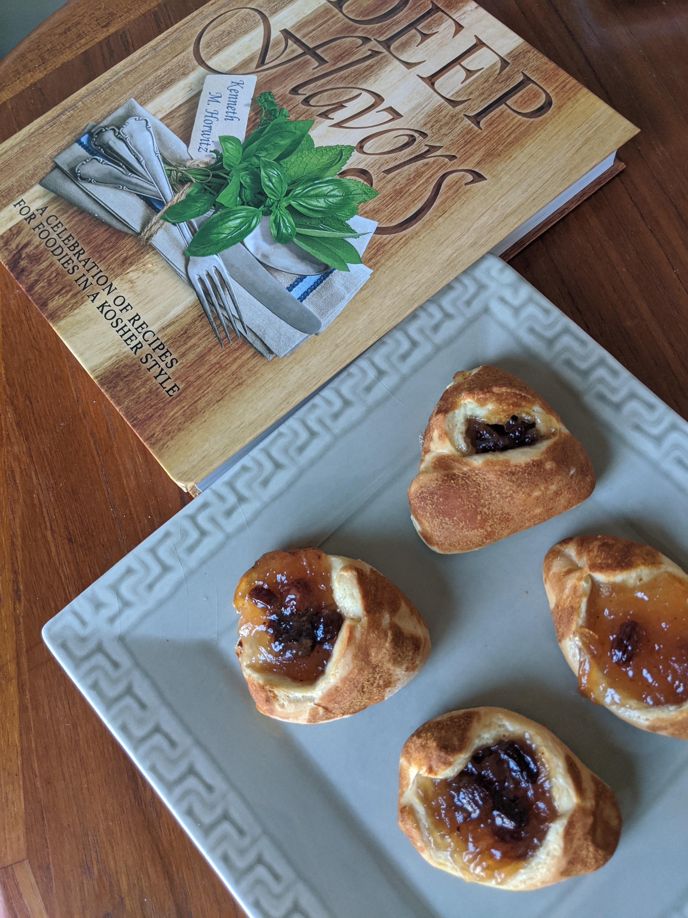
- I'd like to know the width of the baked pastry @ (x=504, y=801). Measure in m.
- Best guess: 0.068m.
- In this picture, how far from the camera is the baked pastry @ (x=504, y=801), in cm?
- Maybe 33.9cm.
